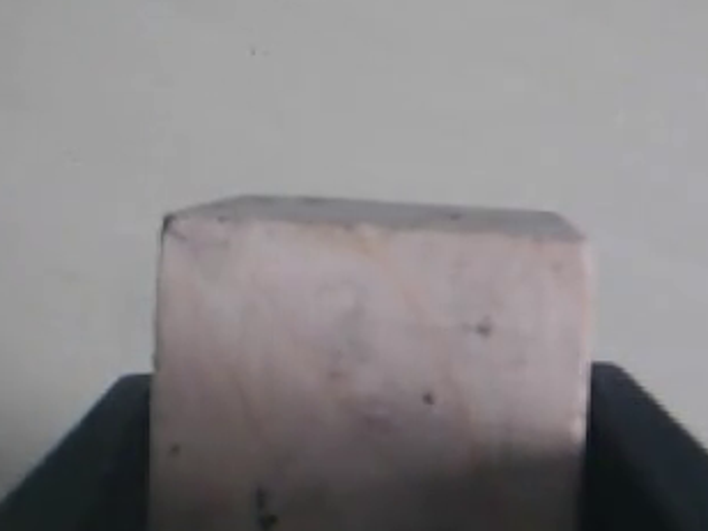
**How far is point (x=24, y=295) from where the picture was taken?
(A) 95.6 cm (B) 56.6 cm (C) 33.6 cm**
B

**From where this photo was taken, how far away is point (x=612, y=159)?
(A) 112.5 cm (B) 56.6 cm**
B

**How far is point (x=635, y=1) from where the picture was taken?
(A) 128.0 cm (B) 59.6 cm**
B

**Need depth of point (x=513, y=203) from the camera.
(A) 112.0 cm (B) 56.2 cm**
B

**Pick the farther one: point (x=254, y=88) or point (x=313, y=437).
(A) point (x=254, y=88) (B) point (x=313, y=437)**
A

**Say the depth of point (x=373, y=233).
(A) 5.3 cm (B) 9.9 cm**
B

